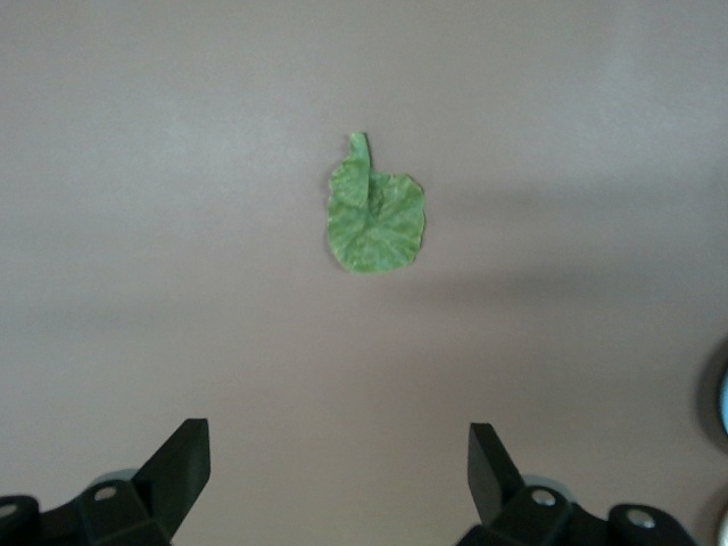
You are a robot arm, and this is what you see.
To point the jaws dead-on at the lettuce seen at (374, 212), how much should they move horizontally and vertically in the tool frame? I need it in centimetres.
Right 1.7 cm and up 10.5 cm.
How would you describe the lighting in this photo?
Dim and soft, with faint shadows
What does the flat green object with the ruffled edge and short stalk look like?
It looks like a green leaf, such as a piece of lettuce.
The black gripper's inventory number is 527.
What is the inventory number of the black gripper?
The black gripper's inventory number is 527.
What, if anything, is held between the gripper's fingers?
Nothing
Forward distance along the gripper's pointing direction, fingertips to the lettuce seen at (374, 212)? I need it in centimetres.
Around 31.4 cm.
